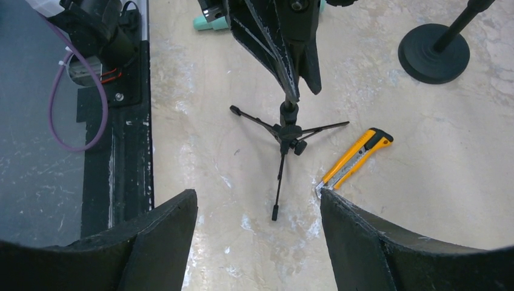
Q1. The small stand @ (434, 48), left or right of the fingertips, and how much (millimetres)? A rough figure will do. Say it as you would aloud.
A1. Right by two hundred eighty-four millimetres.

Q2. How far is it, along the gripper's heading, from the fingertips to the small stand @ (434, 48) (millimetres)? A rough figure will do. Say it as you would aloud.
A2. Three hundred twenty-eight millimetres.

